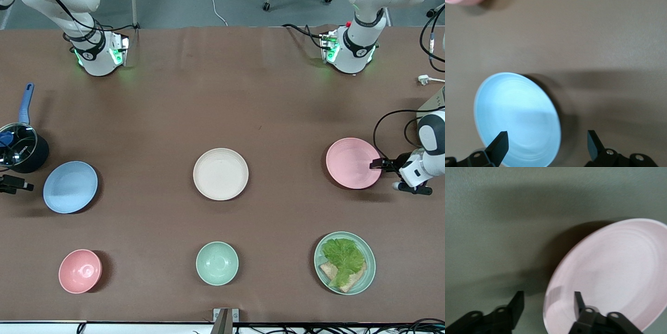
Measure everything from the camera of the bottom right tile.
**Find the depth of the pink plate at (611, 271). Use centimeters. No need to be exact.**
It's roughly 18 cm from the lens.

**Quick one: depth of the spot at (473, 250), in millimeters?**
Its depth is about 134 mm.

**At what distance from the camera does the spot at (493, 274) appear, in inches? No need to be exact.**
About 6 in.

